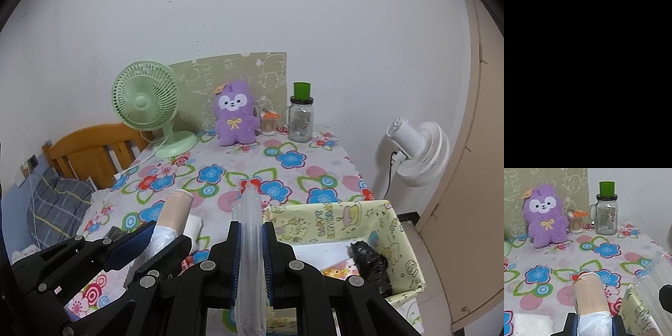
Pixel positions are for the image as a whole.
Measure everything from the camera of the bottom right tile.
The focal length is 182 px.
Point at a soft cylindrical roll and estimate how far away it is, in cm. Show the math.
Location: (590, 294)
Endpoints: (573, 297), (604, 292)
Apparent span = √((604 − 573)² + (297 − 292)²) = 31 px
Physical span ≈ 2.3 cm
Depth = focal length × physical span / apparent span = 182 × 2.3 / 31 = 13.5 cm
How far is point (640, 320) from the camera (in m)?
0.227
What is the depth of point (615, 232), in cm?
63.5
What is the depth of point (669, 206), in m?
0.804
